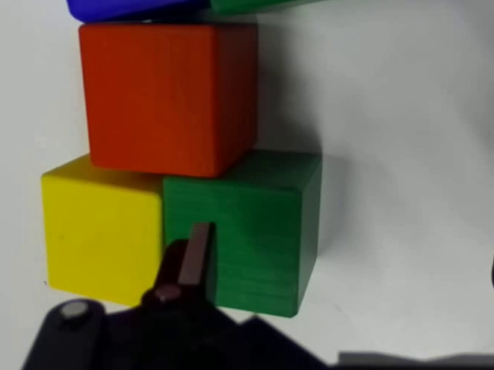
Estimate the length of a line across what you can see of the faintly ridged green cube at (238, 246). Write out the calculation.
Physical span ~ 5.6 cm
Edge pixels: (235, 307), (243, 158)
Span in the image = sqrt((243 - 235)**2 + (307 - 158)**2) = 149 px
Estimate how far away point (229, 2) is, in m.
0.156
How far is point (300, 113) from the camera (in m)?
0.212
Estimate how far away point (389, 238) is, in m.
0.219
